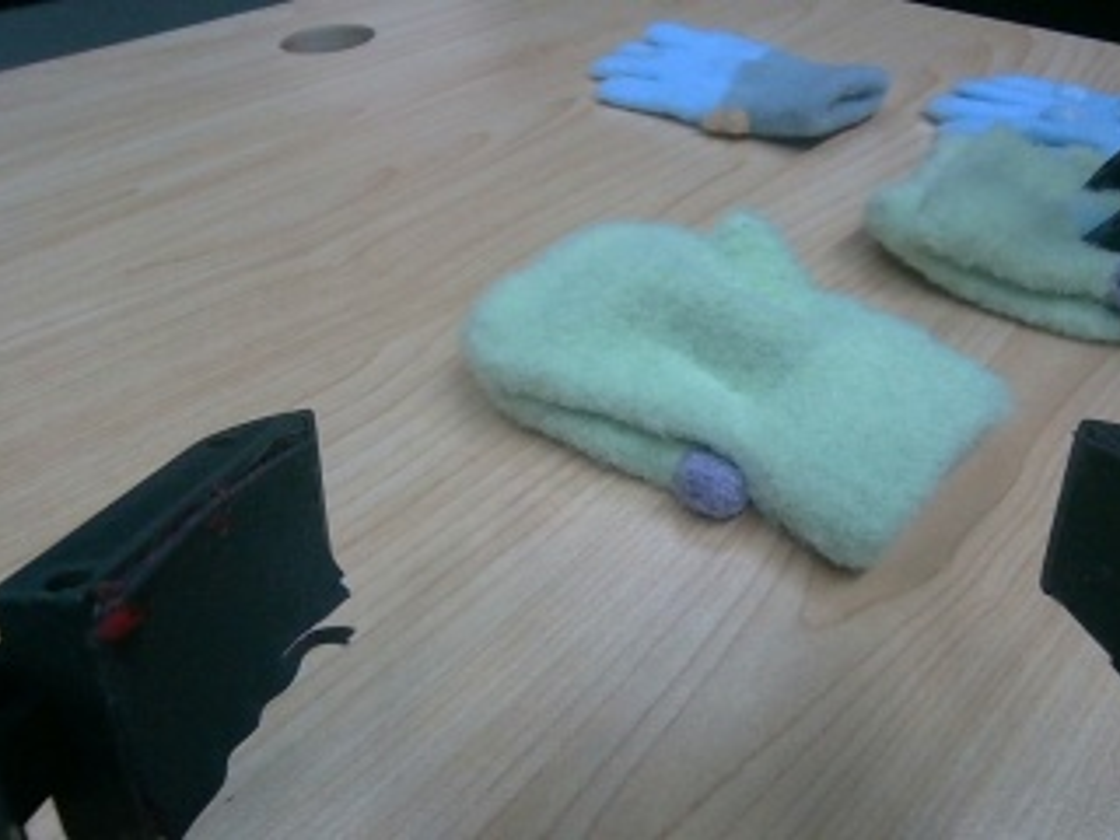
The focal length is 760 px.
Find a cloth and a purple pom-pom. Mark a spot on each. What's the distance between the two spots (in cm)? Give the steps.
Cloth: at (659, 344), depth ≈ 17.0 cm
Purple pom-pom: at (712, 491), depth ≈ 15.4 cm
Offset in the image plane ≈ 3.3 cm
Depth offset = 17.0 - 15.4 = 1.6 cm
Distance = √(offset in the image plane² + depth offset²) = √(3.3² + 1.6²) = 3.7 cm
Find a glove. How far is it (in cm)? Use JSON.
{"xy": [715, 78], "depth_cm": 31.6}
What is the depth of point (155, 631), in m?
0.062
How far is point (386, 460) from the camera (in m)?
0.176
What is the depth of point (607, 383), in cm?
16.5
